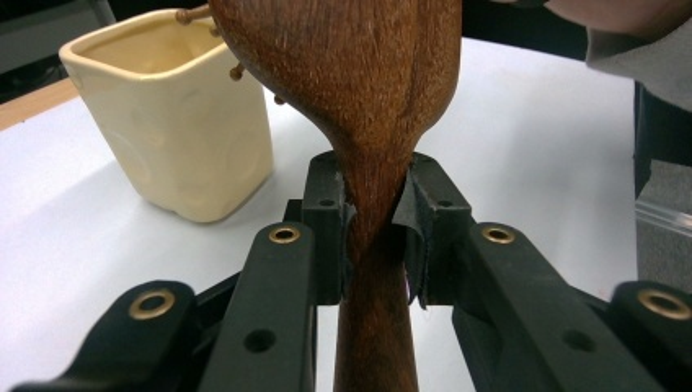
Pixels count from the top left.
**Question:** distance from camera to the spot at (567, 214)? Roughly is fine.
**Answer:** around 0.25 m

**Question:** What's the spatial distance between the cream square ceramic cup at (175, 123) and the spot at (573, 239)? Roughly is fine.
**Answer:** around 0.25 m

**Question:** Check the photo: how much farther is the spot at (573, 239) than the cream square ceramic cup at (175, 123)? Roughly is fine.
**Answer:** around 0.05 m

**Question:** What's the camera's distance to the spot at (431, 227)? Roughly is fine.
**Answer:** around 0.08 m

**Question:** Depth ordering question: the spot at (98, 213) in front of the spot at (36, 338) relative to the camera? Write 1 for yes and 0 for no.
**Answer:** 0

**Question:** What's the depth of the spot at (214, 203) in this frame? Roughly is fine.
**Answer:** around 0.22 m

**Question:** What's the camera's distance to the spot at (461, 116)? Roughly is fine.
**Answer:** around 0.34 m

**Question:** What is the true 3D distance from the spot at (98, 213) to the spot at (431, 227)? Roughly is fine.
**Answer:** around 0.26 m

